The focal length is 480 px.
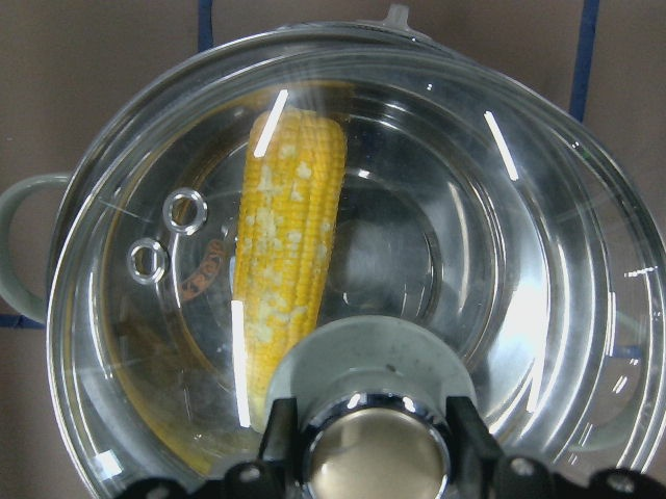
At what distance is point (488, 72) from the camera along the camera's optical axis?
18.4cm

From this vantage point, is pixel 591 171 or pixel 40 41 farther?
pixel 40 41

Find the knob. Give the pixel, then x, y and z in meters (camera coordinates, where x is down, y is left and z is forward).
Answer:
(376,458), at (0.057, -0.011, 0.132)

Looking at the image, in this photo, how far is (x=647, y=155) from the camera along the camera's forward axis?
0.318 metres

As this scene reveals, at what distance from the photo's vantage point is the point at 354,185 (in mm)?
268

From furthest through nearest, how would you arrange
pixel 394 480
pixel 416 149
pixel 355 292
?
1. pixel 355 292
2. pixel 416 149
3. pixel 394 480

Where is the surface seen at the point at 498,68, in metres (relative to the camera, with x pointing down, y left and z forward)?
(-0.117, -0.105, 0.310)

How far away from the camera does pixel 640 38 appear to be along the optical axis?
305 millimetres

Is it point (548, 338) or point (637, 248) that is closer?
point (637, 248)

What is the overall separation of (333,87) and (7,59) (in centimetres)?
25.2

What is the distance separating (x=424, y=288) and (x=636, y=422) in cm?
12.0

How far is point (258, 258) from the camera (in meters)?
0.239

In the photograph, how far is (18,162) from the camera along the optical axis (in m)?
0.333

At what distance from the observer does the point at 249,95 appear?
20.1 cm

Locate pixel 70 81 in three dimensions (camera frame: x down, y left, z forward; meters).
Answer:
(-0.112, 0.176, 0.321)

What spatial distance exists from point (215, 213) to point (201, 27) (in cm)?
14.6

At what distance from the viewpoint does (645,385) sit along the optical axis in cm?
20.1

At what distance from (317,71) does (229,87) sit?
0.118 ft
